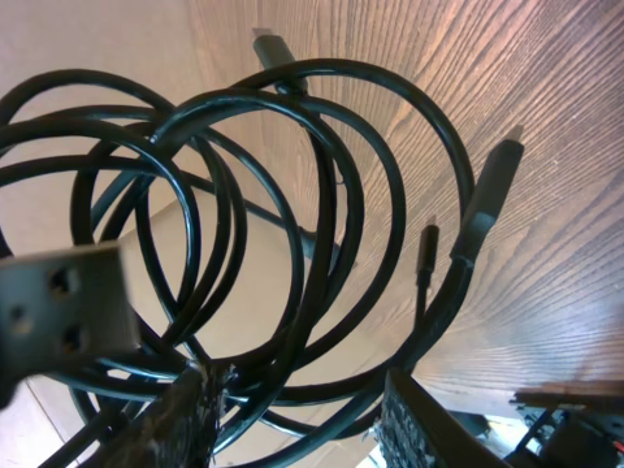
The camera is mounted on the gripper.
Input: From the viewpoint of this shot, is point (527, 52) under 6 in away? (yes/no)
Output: no
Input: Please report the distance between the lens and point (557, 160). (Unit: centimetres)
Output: 31.7 cm
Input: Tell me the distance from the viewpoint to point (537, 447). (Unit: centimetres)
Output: 51.1 cm
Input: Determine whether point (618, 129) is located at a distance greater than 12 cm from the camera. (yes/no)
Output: yes
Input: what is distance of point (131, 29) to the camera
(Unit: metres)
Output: 0.582 m
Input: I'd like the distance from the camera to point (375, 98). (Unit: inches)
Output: 16.9 in
